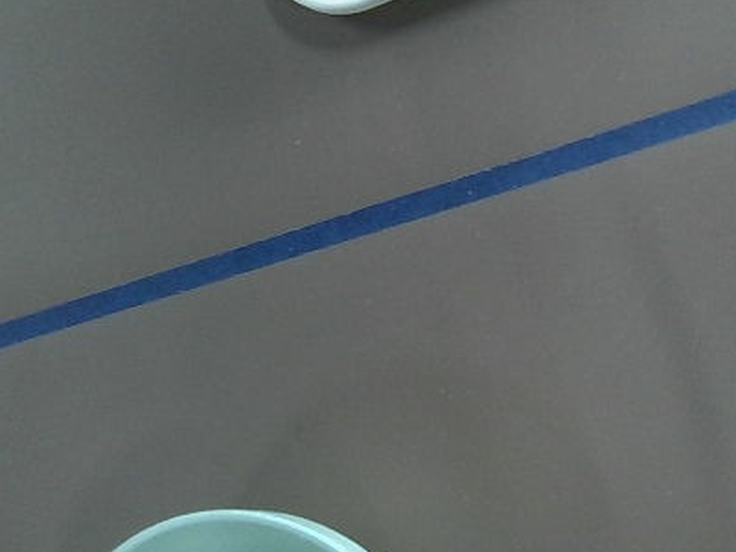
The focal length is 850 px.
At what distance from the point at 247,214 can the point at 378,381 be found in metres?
0.082

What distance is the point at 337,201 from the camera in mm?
320

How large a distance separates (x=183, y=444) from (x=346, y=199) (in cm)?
11.4

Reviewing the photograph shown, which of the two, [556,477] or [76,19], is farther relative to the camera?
[76,19]

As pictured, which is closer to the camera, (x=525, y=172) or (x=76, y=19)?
(x=525, y=172)

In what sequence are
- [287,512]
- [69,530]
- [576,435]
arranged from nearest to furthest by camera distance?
1. [576,435]
2. [287,512]
3. [69,530]

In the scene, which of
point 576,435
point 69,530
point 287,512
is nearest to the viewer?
point 576,435

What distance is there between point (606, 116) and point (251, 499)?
0.628ft

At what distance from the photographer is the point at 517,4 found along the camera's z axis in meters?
0.306

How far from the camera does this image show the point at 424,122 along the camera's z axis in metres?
0.313

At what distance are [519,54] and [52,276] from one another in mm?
205

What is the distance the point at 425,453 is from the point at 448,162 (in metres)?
0.106

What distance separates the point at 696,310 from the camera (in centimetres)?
28.4

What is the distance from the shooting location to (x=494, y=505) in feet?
0.978

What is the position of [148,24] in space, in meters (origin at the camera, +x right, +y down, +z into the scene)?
(-0.088, -0.101, 0.346)

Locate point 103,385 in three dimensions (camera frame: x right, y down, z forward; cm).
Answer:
(-10.5, 4.4, 34.3)

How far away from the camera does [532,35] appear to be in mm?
304

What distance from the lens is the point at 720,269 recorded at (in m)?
0.282

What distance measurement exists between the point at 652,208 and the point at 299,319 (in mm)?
134

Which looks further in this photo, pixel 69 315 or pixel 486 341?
pixel 69 315

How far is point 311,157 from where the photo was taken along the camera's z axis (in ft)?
1.063

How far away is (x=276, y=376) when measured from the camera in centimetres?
32.3

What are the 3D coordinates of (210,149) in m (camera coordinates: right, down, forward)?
(-0.061, -0.049, 0.336)
